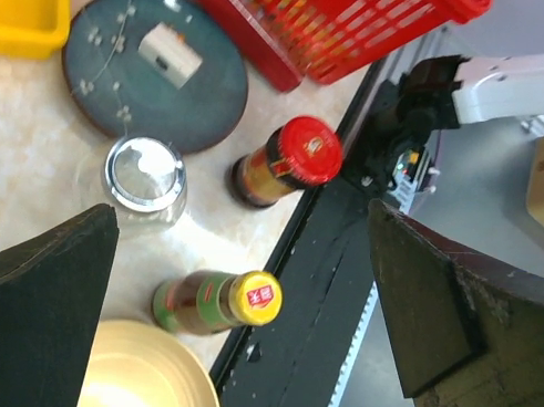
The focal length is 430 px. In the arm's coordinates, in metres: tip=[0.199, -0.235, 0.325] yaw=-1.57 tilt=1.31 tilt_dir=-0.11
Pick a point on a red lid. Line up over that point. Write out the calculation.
Red lid: at (311, 148)
Where the gripper would land: (115, 298)
Error right in the image ≈ 0.143 m
Error up in the image ≈ 0.125 m
Image right, in the arm's axes = (cos(yaw), sin(yaw)) = (cos(-1.57), sin(-1.57)) = (0.001, -1.000)
Image up, in the arm's axes = (-sin(yaw), cos(yaw)) = (1.000, 0.001)
Move = error right × image right + error up × image up = 0.143 × (0.001, -1.000) + 0.125 × (1.000, 0.001) = (0.125, -0.143) m
New position = tip + move = (0.199, -0.235) + (0.125, -0.143) = (0.324, -0.378) m
Length of the move = √(0.125² + (-0.143)²) = 0.190 m
Lined up before moving (within 0.02 m)? 0.190 ≥ 0.02, so no
